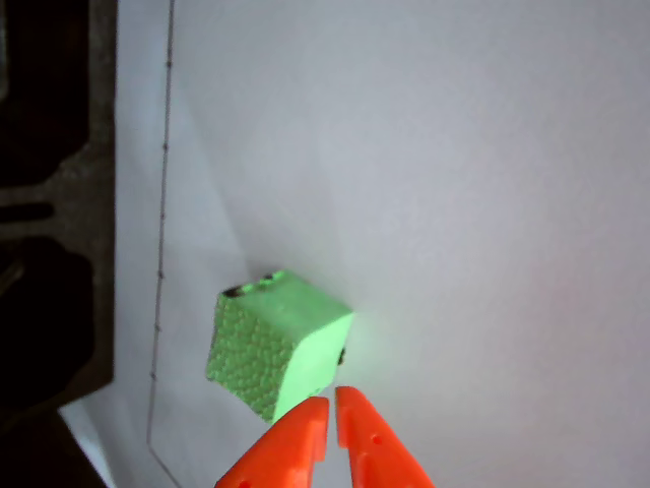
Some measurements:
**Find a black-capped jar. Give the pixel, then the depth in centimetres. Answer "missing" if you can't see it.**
missing

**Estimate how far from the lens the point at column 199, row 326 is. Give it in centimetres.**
17.5 cm

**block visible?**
Yes

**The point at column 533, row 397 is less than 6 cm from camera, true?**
No

